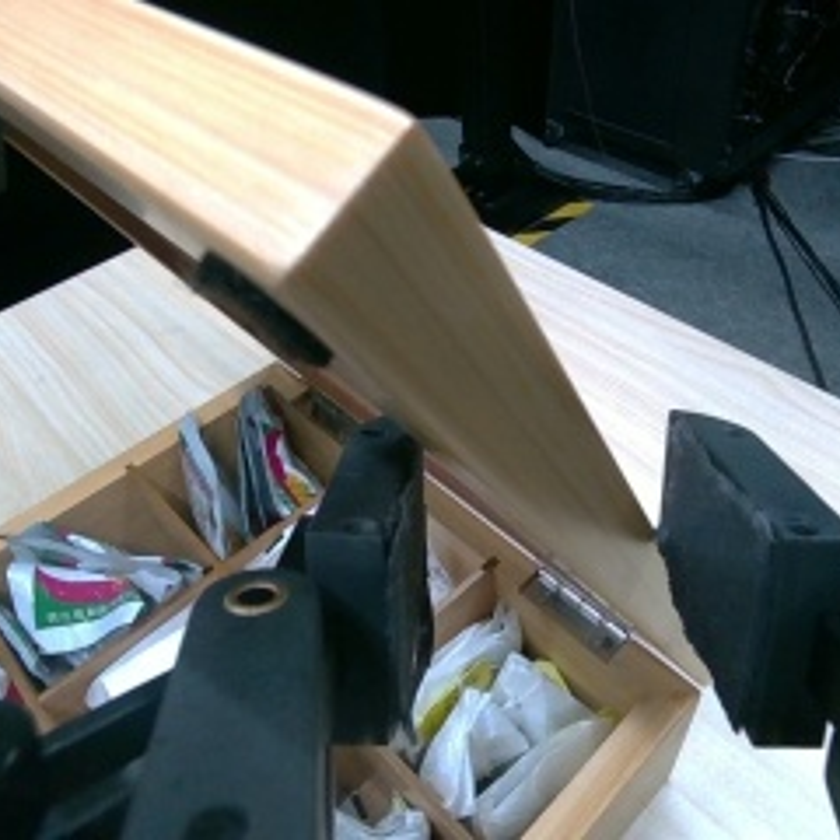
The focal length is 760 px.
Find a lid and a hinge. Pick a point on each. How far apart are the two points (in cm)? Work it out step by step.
Lid: at (250, 166), depth ≈ 5.1 cm
Hinge: at (554, 593), depth ≈ 26.1 cm
Offset in the image plane ≈ 8.7 cm
Depth offset = 26.1 - 5.1 = 21.0 cm
Straight-line distance = √(offset in the image plane² + depth offset²) = √(8.7² + 21.0²) = 22.7 cm
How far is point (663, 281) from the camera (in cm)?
152.9
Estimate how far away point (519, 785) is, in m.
0.227
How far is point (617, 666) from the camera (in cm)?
24.1
